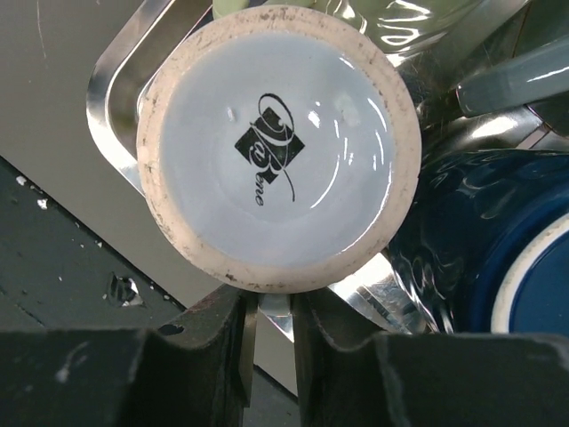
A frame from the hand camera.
The camera sees point (545, 208) at a depth of 0.088 m.
Between point (370, 229) and point (89, 191), the nearer to the camera turns out to be point (370, 229).
Point (265, 414) lies at a distance from point (89, 191) of about 0.162 m.
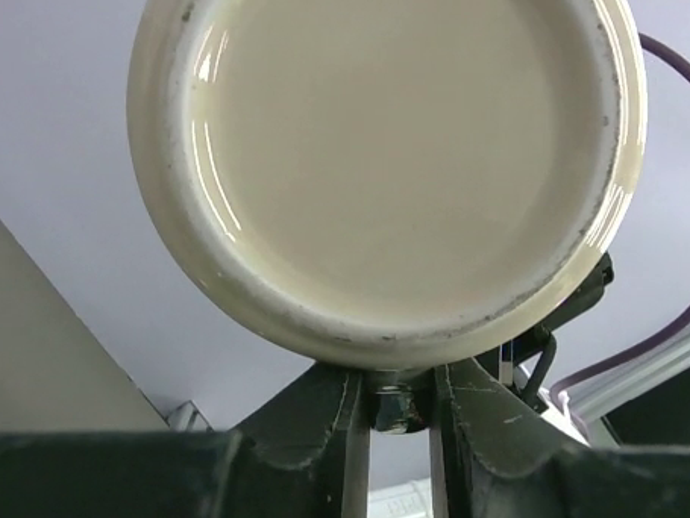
The camera sees point (557, 373) at a depth of 0.773 m.
Between point (432, 47) and point (211, 330), the nearer to the camera turns out to be point (432, 47).
Point (185, 23) lies at a distance from point (69, 202) of about 0.655 m.
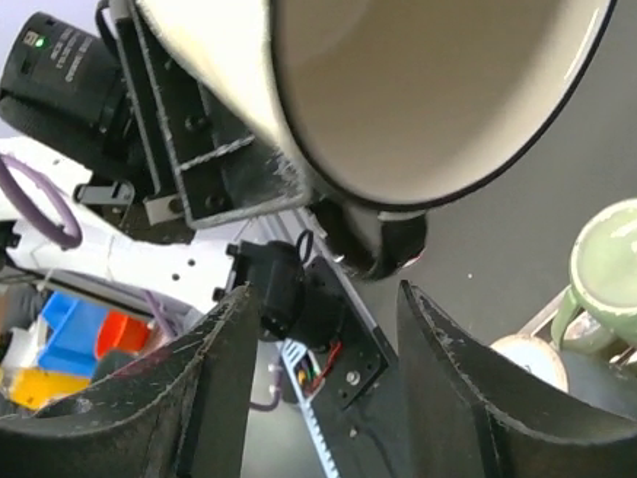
The camera sees point (439, 163) at a depth of 0.132 m.
Between point (491, 203) and point (499, 64), the nearer to the camera turns out to be point (499, 64).
Point (470, 15) lies at a distance from point (18, 147) of about 0.367 m.
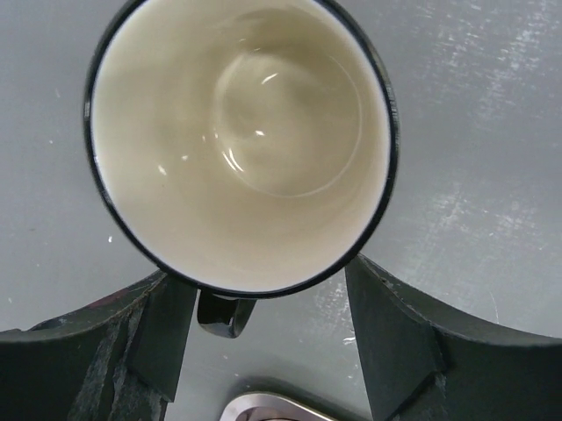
The camera sees point (472, 372) at a depth of 0.055 m.
Between point (330, 183) and point (121, 277), the nearer to the camera turns out to be point (330, 183).
Point (472, 372) lies at a distance from point (449, 257) of about 0.133 m.
